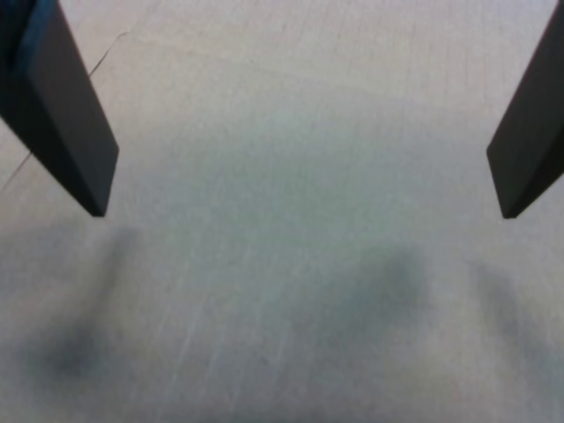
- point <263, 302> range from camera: 123 mm
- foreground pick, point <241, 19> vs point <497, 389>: point <497, 389>
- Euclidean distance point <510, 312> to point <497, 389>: 20 mm
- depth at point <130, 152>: 149 mm
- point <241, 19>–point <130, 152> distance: 75 mm
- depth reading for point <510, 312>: 129 mm
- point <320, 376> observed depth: 114 mm
